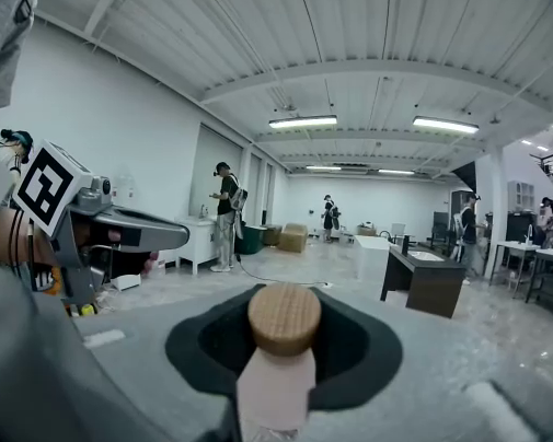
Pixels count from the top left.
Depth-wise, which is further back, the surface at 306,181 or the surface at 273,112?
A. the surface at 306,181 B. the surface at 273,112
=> A
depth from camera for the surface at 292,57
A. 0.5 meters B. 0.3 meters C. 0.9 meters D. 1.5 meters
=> D
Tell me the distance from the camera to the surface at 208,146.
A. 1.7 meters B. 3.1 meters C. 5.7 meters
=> B
